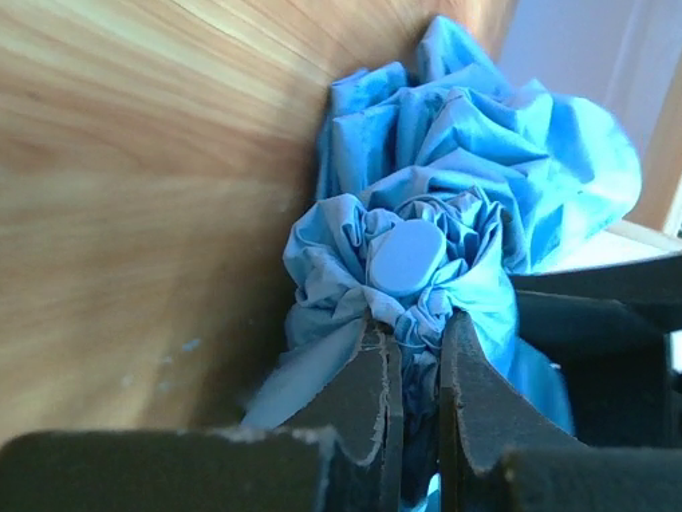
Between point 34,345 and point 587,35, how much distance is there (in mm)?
746

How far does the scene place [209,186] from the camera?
0.146m

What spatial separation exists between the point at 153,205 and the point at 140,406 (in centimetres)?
5.4

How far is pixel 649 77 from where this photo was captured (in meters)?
0.687

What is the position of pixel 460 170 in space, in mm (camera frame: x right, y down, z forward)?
(38, -27, 182)

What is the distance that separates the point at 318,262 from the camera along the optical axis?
15.1 cm

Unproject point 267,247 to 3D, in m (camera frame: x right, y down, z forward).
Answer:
(-0.023, -0.003, 0.193)

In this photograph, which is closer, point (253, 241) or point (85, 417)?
point (85, 417)

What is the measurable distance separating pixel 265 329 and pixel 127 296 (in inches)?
3.67

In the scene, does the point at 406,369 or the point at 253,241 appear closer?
the point at 406,369

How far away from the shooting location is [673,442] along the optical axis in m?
0.169

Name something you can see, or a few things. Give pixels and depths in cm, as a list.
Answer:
- round blue tip cap (406, 256): 13.7 cm

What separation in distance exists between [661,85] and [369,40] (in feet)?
2.057

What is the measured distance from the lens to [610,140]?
226mm

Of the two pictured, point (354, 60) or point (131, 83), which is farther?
point (354, 60)

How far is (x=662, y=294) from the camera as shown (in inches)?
6.48

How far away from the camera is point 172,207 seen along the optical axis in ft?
0.439

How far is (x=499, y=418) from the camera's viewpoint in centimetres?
7.7
